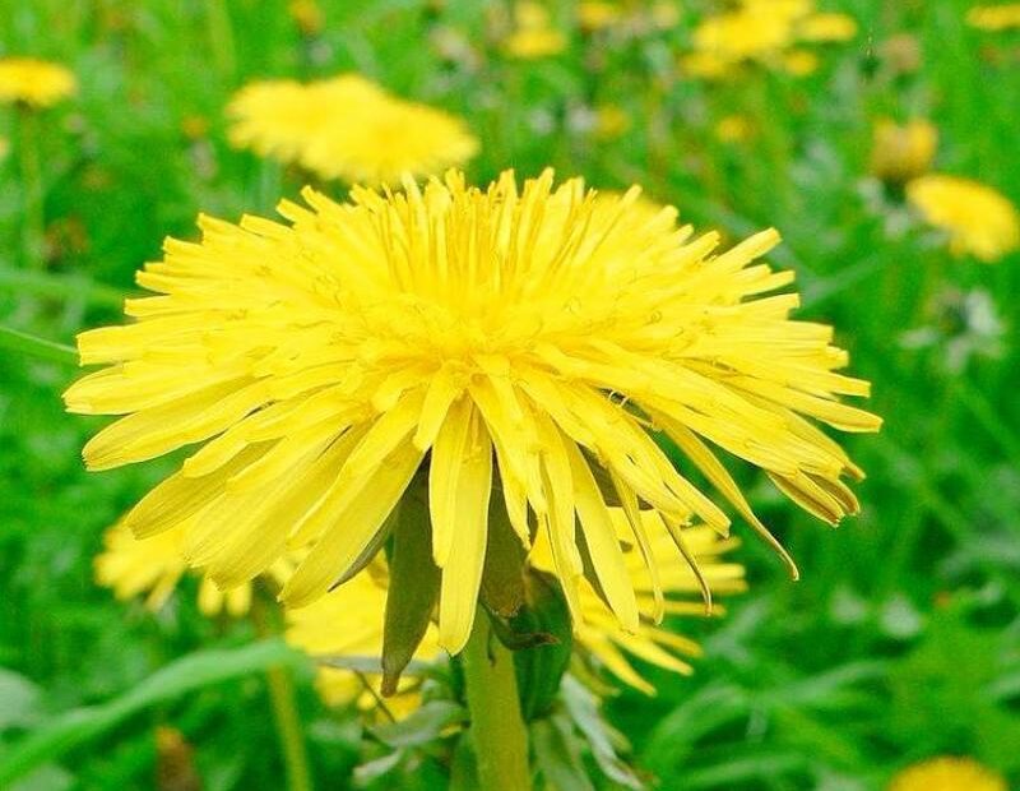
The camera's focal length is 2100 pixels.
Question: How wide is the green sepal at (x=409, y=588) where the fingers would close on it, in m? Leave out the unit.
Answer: 0.003

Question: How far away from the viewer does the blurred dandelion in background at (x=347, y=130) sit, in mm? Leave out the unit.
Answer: 304

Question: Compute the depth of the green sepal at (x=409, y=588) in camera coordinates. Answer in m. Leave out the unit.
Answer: 0.138

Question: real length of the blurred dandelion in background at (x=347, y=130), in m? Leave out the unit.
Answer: 0.038

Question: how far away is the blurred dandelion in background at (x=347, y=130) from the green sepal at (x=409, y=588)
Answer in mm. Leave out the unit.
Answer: 175

